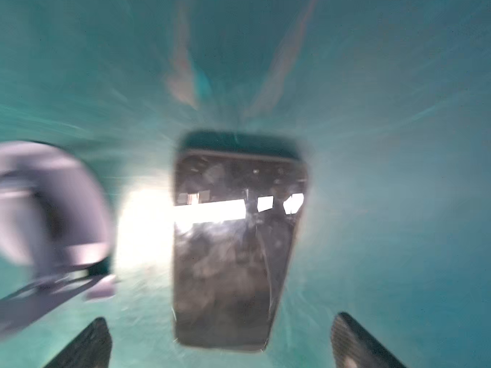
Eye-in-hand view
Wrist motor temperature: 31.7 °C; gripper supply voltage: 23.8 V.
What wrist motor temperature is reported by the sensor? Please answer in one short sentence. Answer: The reported wrist motor temperature is 31.7 °C.
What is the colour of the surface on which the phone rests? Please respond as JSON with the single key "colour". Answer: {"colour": "teal"}
Looking at the picture, what's the actual width of the phone at <235, 253>? Measure in inches. Number only. Answer: 2.9
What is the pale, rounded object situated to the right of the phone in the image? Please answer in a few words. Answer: It is to the phone's left.
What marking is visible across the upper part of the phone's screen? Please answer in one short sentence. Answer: A broken band of bright white reflections crosses the upper part of the screen.
